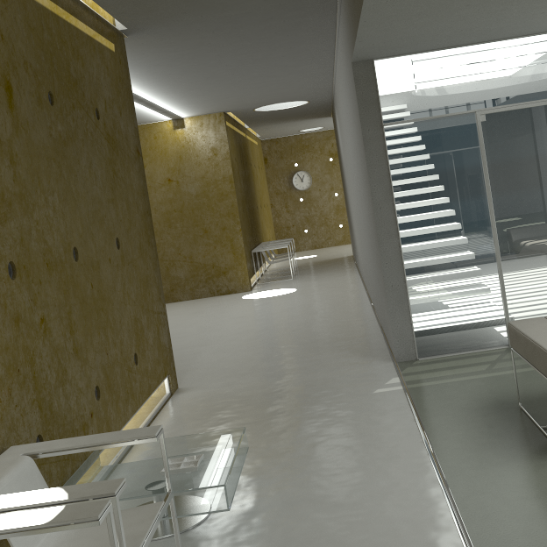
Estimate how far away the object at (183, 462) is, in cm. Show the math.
Edge pixels: (168, 460), (203, 456)
Actual size ≈ 18.6 cm
Size in the image = √((203 − 168)² + (460 − 456)²) = 35 px
Focal length ≈ 780 px
Depth = focal length × actual size / size in the image = 780 × 18.6 / 35 = 414.5 cm
